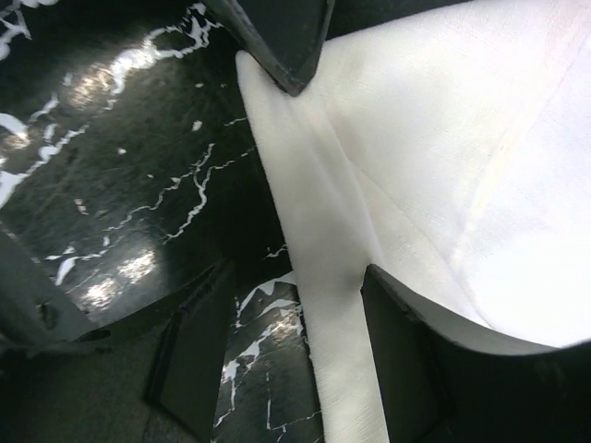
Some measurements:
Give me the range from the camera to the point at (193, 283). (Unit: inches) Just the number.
4.6

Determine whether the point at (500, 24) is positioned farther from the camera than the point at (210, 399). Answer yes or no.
yes

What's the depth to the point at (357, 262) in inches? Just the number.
6.6

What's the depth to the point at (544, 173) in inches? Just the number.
7.3

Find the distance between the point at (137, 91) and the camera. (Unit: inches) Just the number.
5.3

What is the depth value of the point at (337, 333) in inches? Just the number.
6.9

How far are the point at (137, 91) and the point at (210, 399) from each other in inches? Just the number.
4.4

